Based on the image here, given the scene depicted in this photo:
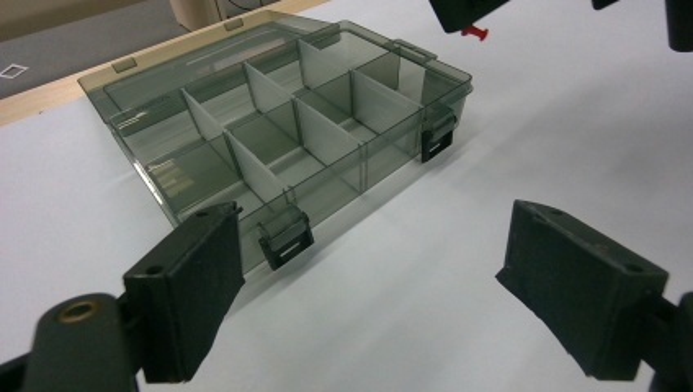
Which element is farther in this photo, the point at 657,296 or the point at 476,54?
the point at 476,54

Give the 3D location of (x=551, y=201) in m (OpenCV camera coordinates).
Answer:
(0.125, 0.003, 0.215)

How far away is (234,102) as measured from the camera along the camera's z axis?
0.267 m

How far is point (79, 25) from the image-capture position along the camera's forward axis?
2013 mm

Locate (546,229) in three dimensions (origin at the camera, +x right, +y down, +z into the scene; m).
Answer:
(0.047, 0.008, 0.083)

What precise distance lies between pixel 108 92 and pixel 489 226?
1.050 feet

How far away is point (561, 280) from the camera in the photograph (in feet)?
0.259

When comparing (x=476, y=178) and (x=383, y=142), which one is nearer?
(x=383, y=142)

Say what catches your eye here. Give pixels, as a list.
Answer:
- red pushpin (473, 31)

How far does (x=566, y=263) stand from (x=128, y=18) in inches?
102.29

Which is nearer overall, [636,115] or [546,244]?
[546,244]

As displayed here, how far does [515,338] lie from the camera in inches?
6.37

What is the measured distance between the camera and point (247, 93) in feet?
0.884

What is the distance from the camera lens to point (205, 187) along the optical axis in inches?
8.47

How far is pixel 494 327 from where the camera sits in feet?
0.543

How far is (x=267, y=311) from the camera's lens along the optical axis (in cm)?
17.5

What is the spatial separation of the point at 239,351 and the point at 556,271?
0.454 ft

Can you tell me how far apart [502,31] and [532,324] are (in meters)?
0.315
